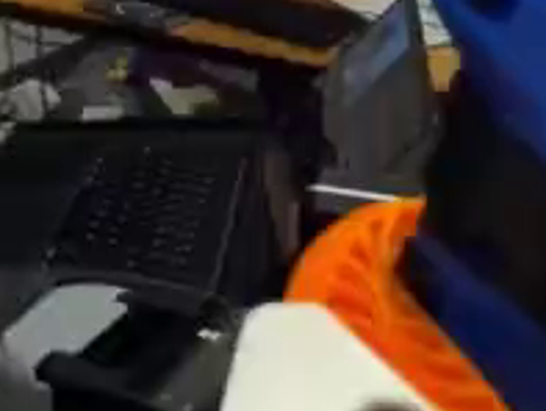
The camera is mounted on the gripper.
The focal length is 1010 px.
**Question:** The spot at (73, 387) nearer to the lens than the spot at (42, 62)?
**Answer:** Yes

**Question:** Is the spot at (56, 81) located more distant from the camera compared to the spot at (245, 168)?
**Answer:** Yes

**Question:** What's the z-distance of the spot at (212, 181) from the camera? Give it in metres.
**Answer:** 0.959 metres

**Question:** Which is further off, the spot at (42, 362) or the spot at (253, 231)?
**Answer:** The spot at (253, 231)

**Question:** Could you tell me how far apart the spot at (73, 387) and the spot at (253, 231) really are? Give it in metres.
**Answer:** 0.516 metres

